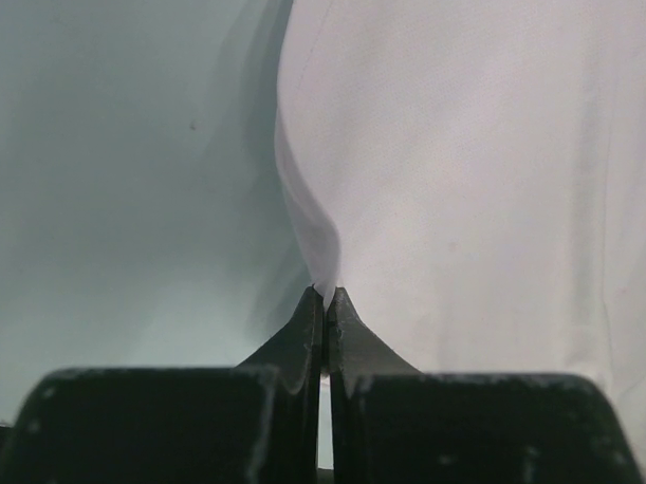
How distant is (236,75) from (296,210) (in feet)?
0.167

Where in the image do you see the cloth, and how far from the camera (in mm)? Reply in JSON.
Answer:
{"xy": [464, 149], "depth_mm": 174}

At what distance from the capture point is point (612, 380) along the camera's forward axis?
30.8 centimetres

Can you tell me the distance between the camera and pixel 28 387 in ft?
0.471

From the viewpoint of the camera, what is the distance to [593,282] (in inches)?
9.77

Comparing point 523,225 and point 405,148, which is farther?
point 523,225

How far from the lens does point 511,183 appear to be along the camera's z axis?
0.628 ft

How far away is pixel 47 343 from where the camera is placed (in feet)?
0.461

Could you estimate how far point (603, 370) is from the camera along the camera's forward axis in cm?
29.4

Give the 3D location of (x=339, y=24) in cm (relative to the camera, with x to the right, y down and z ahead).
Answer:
(0.6, -7.1, 13.5)

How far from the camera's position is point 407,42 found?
0.480 feet

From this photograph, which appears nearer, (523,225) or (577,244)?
(523,225)

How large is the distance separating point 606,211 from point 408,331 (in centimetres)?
13.4

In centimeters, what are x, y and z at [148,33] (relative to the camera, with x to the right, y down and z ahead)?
(-4.9, -5.9, 11.7)

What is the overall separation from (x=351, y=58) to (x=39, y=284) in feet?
0.414

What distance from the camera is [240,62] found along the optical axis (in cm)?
12.9

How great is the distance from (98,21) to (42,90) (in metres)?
0.024

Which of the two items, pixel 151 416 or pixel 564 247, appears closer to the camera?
pixel 151 416
